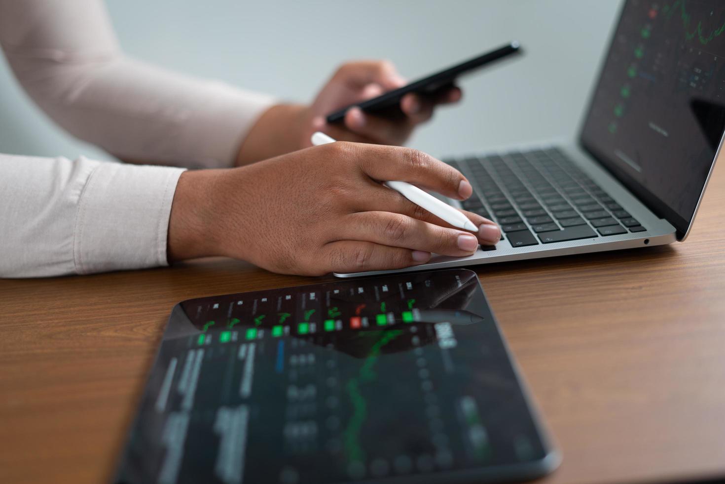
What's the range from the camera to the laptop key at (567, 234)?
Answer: About 46.0 centimeters
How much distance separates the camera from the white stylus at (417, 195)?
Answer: About 44.3 centimeters
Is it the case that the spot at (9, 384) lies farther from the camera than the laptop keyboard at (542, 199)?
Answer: No
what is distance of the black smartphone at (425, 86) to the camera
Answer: About 59.5 centimeters
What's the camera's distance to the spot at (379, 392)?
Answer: About 35.3 centimeters
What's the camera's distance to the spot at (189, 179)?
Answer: About 49.7 centimeters
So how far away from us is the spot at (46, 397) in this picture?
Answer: About 38.1 centimeters
